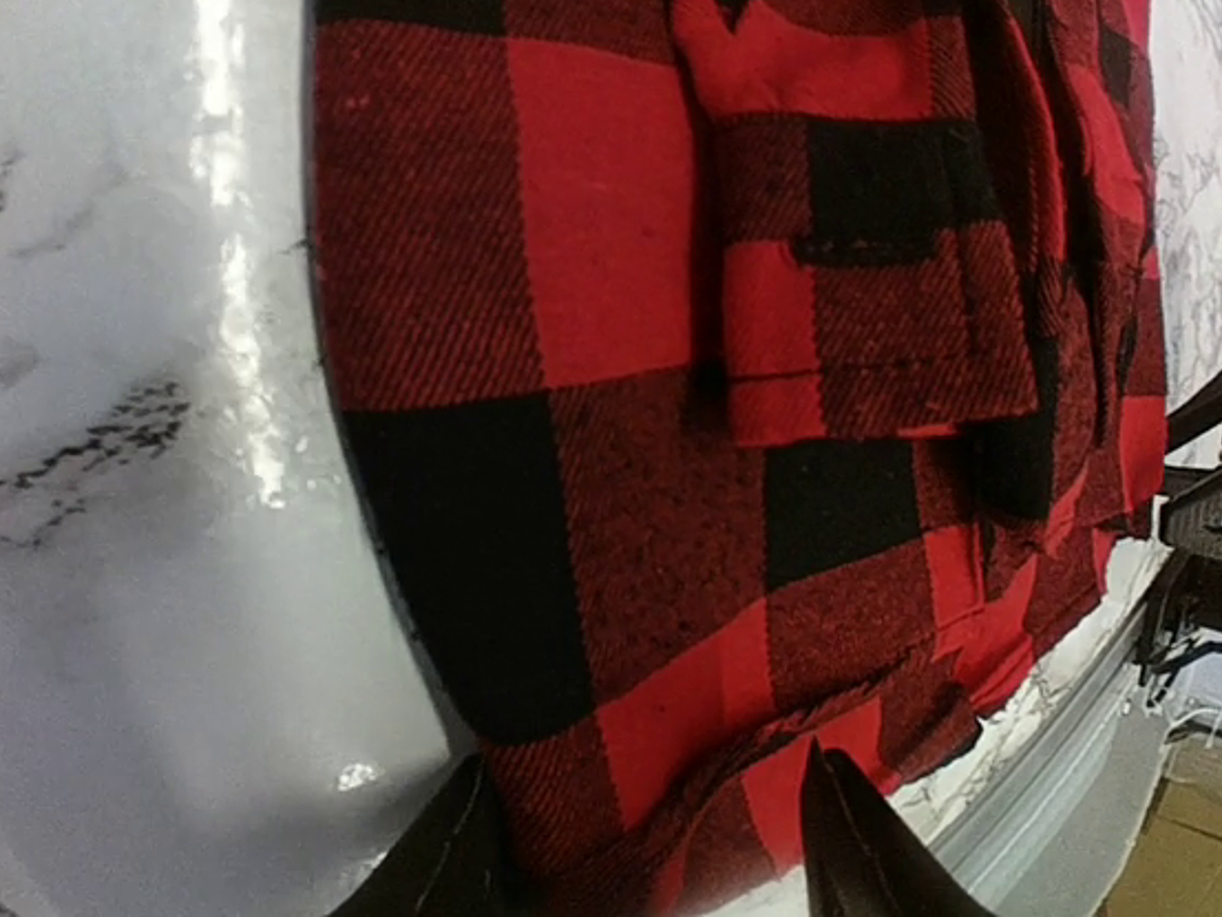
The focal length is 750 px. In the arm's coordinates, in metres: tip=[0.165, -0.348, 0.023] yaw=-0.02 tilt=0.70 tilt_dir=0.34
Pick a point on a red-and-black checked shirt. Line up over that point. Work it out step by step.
Red-and-black checked shirt: pixel (739, 270)
Spot straight below the gripper: (624, 764)
Error right in the image ≈ 0.018 m
Error up in the image ≈ 0.068 m
Image right, in the arm's axes = (cos(yaw), sin(yaw)) = (cos(-0.02), sin(-0.02)) = (1.000, -0.020)
Image up, in the arm's axes = (-sin(yaw), cos(yaw)) = (0.020, 1.000)
Move = error right × image right + error up × image up = 0.018 × (1.000, -0.020) + 0.068 × (0.020, 1.000) = (0.019, 0.068) m
Target = tip + move = (0.165, -0.348) + (0.019, 0.068) = (0.184, -0.280) m
Distance to move = √(0.019² + 0.068²) = 0.071 m
Lined up before moving (within 0.02 m)? 0.071 ≥ 0.02, so no
